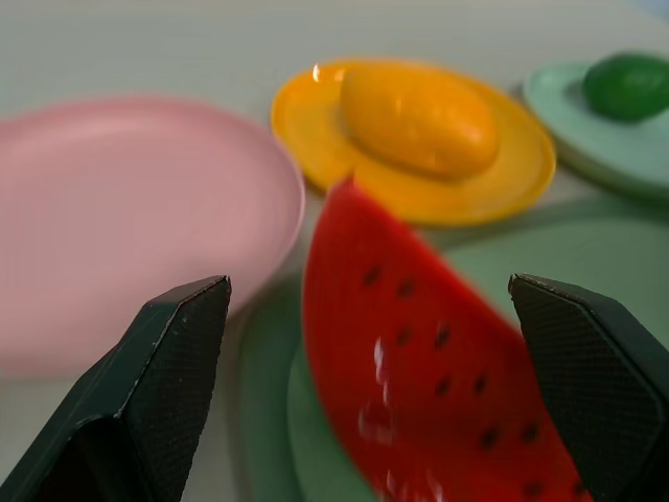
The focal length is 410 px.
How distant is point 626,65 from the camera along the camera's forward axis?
1.113 feet

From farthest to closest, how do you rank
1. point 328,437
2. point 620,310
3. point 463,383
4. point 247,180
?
point 247,180 > point 328,437 > point 463,383 > point 620,310

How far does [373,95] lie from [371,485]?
21.4cm

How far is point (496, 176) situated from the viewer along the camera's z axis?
0.276m

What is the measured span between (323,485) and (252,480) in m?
0.024

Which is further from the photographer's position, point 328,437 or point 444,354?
point 328,437

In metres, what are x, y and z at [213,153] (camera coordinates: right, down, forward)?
(-0.075, -0.062, 0.256)

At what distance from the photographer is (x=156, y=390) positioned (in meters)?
0.064

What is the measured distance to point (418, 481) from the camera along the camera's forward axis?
0.117m

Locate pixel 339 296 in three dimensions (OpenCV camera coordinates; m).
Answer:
(0.001, 0.014, 0.131)

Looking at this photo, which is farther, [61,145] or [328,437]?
[61,145]

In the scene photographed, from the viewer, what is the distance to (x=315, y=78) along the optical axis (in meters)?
0.317

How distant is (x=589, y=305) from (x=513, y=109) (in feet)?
0.968

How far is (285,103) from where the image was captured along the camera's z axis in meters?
0.292

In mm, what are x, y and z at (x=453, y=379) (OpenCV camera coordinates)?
(31, 33, 108)

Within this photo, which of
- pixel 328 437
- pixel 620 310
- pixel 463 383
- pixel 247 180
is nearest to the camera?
pixel 620 310

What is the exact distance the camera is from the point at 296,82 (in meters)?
0.309

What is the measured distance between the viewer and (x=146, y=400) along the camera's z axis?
61mm

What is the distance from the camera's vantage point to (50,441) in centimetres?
5.4

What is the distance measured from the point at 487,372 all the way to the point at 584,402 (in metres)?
0.028

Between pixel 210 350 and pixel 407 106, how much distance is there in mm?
206

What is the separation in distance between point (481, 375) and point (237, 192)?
17.4cm

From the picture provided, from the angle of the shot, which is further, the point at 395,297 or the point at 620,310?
the point at 395,297
